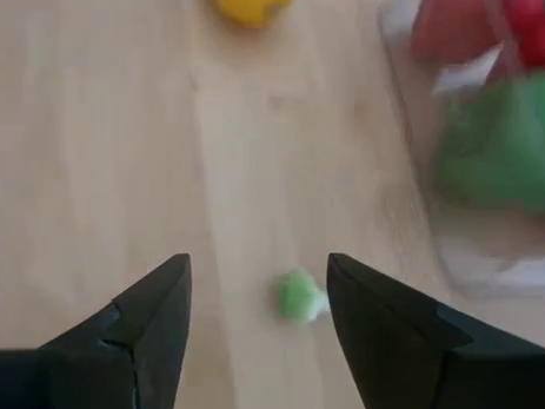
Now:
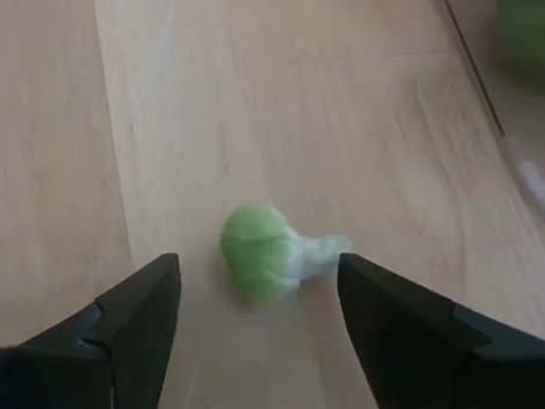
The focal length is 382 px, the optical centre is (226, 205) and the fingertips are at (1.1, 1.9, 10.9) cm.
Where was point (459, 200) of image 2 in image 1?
[406, 272]
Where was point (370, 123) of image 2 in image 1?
[357, 218]
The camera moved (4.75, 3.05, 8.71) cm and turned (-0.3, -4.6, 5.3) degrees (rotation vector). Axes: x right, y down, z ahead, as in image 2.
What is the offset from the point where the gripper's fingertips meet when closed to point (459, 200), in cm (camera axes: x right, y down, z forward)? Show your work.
In image 1: (406, 272)
Lens distortion: small
Corrected for the turn = (406, 272) rotated by (0.3, 4.6, -5.3) degrees = (451, 254)
Parallax in y = 254 − 200 = 54 px
Pixels from centre = 254 − 205 = 49 px
Depth = (focal length × move down − pixels from centre × move ahead) ÷ parallax = (382 × 3.05 − 49 × 8.71) ÷ 54 = (1165.1 − 426.79) ÷ 54 = 738.31 ÷ 54 = 13.7 cm
Right of the camera = (x − centre x) × depth ÷ focal length = (459 − 226) × 13.7 ÷ 382 = 8.4 cm
Down from the camera = (y − centre y) × depth ÷ focal length = (200 − 205) × 13.7 ÷ 382 = -0.2 cm
From the fingertips = (right, down, depth) − fingertips = (8.4, -0.2, 13.7) − (1.1, 1.9, 10.9) = (7.3, -2.1, 2.8) cm
Between the fingers? no
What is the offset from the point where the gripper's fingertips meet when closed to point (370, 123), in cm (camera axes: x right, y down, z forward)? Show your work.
In image 1: (357, 218)
Lens distortion: small
Corrected for the turn = (357, 218) rotated by (0.3, 4.6, -5.3) degrees = (393, 202)
Parallax in y = 202 − 123 = 79 px
Pixels from centre = 202 − 205 = -3 px
Depth = (focal length × move down − pixels from centre × move ahead) ÷ parallax = (382 × 3.05 − (-3) × 8.71) ÷ 79 = (1165.1 − (-26.13)) ÷ 79 = 1191.23 ÷ 79 = 15.1 cm
Right of the camera = (x − centre x) × depth ÷ focal length = (370 − 226) × 15.1 ÷ 382 = 5.7 cm
Down from the camera = (y − centre y) × depth ÷ focal length = (123 − 205) × 15.1 ÷ 382 = -3.2 cm
From the fingertips = (right, down, depth) − fingertips = (5.7, -3.2, 15.1) − (1.1, 1.9, 10.9) = (4.6, -5.1, 4.2) cm
Between the fingers? no
